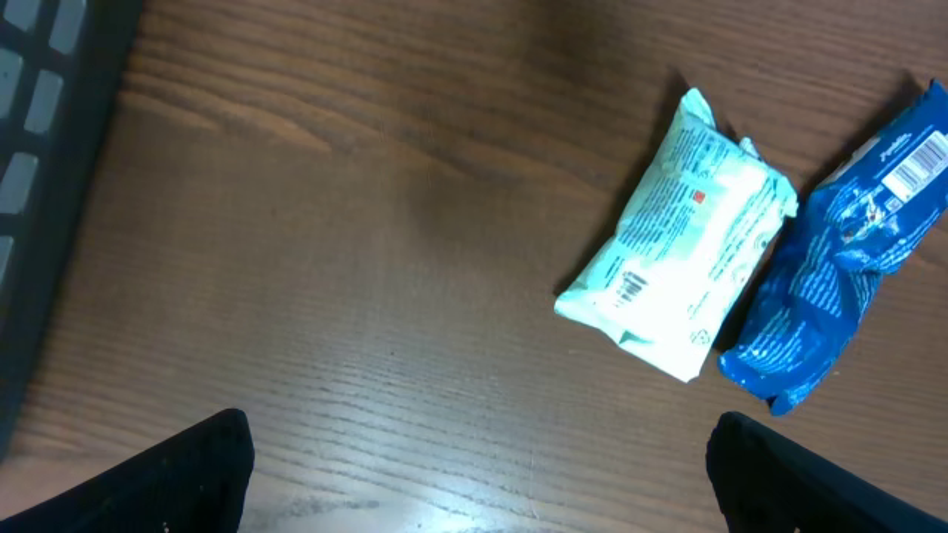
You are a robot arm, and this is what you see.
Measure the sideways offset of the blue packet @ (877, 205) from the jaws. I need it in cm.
Right: 20.4 cm.

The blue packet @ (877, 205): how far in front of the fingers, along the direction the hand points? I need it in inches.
6.4 in.

